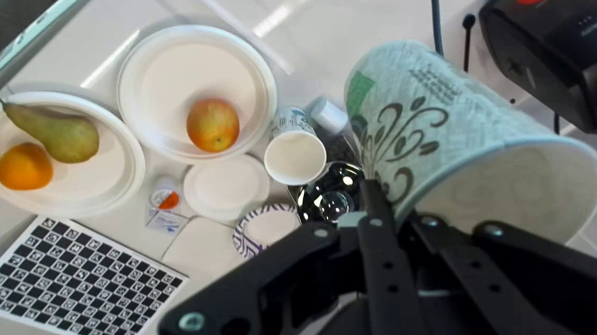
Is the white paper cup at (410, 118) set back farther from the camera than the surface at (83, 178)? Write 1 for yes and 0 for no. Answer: 0
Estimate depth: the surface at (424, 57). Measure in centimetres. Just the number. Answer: 18
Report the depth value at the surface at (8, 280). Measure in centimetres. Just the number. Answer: 66
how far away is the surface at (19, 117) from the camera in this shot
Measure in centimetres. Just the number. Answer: 52
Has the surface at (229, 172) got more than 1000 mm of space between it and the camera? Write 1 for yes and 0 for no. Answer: 0
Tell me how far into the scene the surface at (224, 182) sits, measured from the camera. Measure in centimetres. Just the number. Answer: 69
